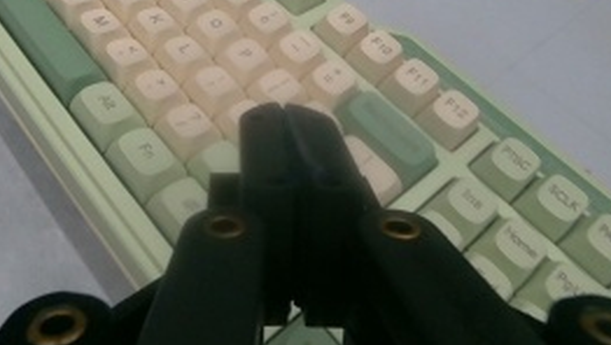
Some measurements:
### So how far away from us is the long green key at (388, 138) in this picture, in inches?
7.1 inches.

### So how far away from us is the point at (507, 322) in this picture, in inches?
2.3 inches.

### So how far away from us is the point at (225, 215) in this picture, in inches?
2.8 inches.

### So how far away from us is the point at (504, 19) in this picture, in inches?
12.4 inches.

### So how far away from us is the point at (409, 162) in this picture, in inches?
7.0 inches.

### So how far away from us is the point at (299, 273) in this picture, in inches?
3.2 inches.

